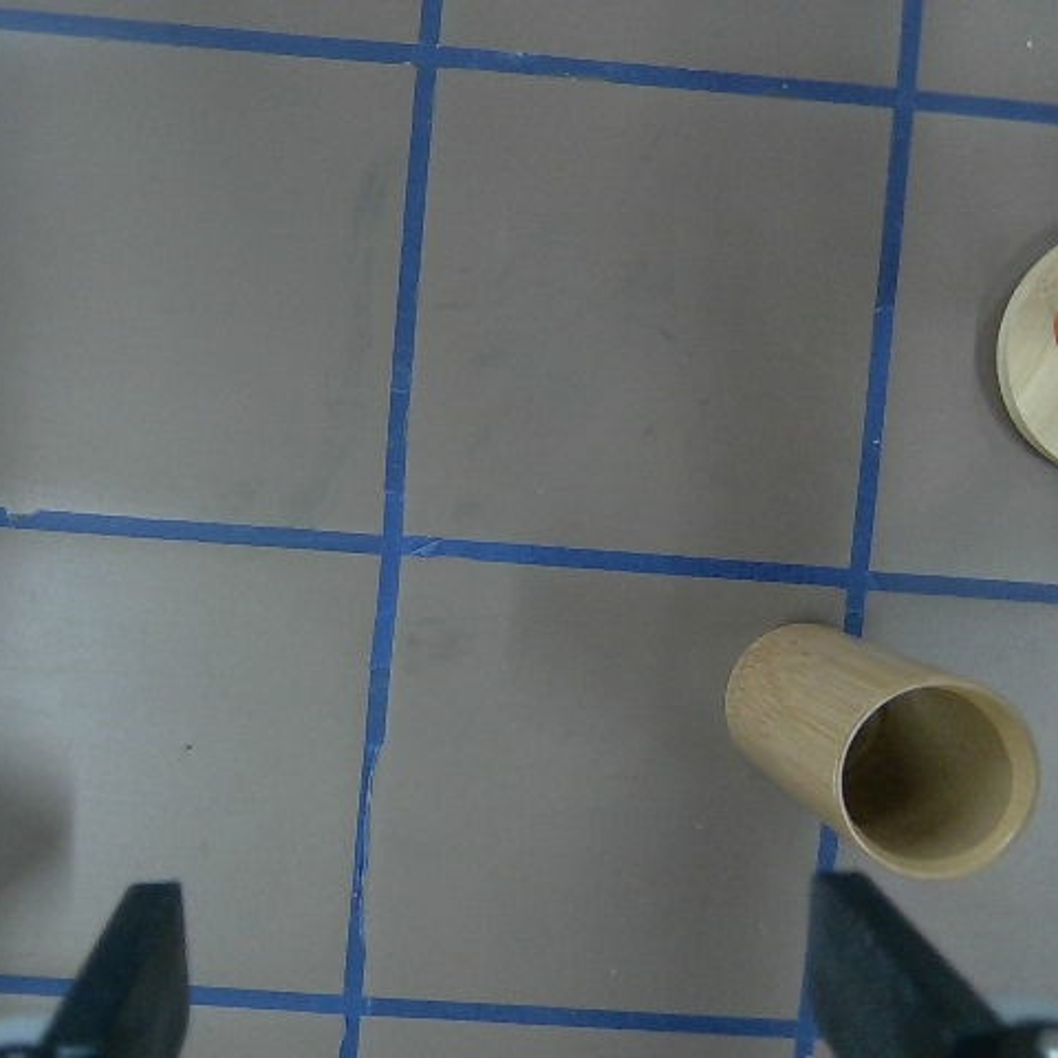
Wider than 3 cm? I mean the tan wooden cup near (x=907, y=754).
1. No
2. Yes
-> 2
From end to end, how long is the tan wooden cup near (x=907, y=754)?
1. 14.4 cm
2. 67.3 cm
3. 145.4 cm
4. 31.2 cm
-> 1
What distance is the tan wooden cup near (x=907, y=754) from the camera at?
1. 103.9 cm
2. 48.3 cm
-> 2
